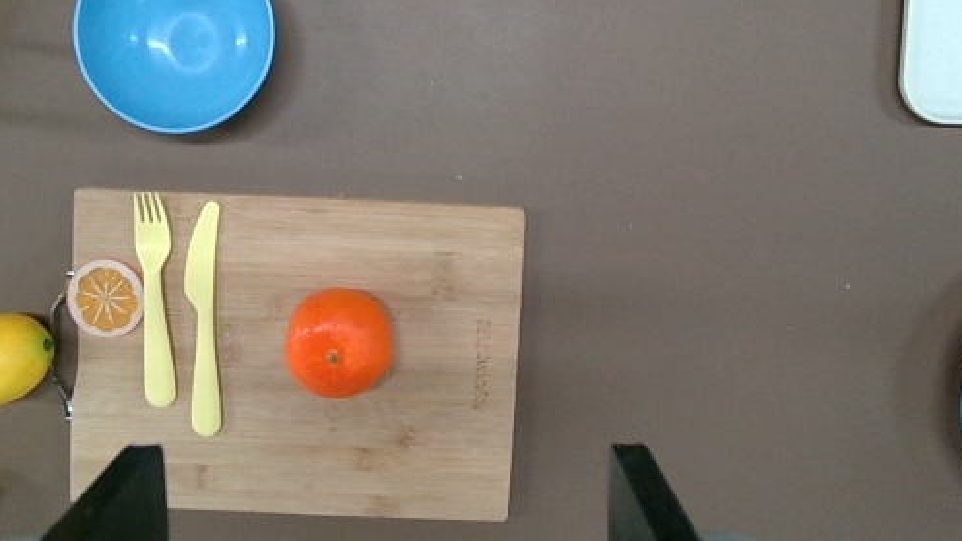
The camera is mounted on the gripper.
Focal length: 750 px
Query: How much lateral travel brings the tool tip in line with the orange at (338, 344)? Tell me briefly.
Result: Just about 5.5 cm to the left.
Query: fingertips to the orange at (338, 344), forward component along the gripper's axis only? Tell me briefly.
Result: Approx. 32.7 cm.
